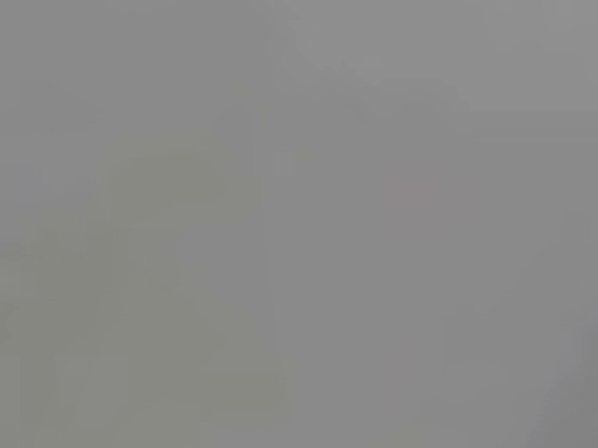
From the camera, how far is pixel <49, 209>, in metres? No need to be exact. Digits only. 0.67
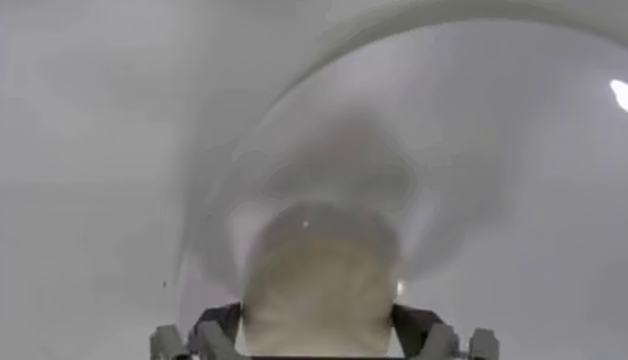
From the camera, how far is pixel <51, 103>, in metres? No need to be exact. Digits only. 0.25
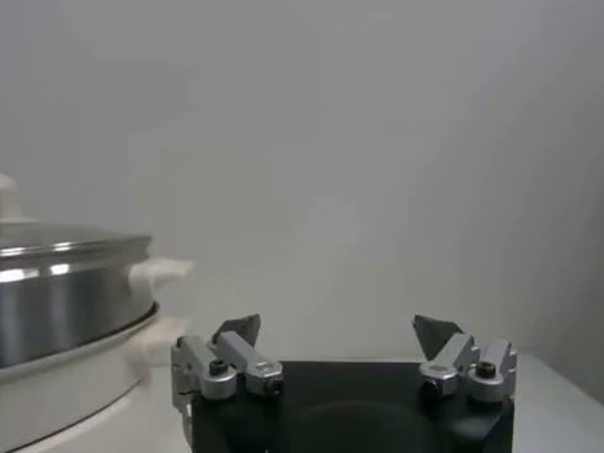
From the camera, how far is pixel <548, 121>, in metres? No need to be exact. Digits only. 0.57
